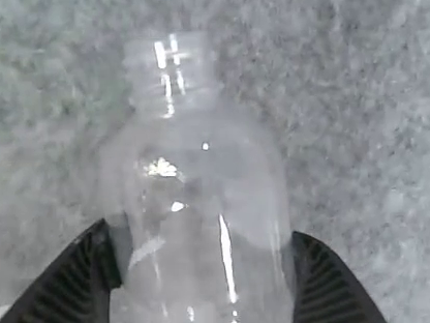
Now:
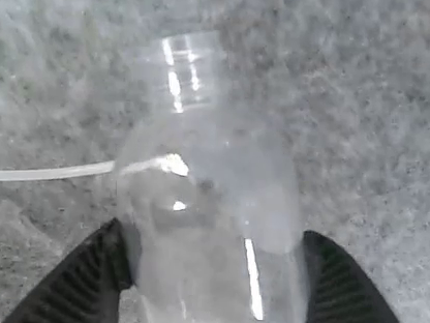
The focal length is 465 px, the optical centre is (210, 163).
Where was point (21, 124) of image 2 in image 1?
out of view
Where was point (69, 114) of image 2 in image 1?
out of view
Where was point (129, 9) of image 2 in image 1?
out of view
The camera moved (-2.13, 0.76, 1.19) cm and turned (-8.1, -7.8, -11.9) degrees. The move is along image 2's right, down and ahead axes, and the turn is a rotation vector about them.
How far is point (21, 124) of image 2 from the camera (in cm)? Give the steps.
In image 1: out of view, so can't triangulate
Estimated depth ≈ 13.6 cm
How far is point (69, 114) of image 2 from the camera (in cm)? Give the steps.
In image 1: out of view, so can't triangulate
Estimated depth ≈ 13.7 cm
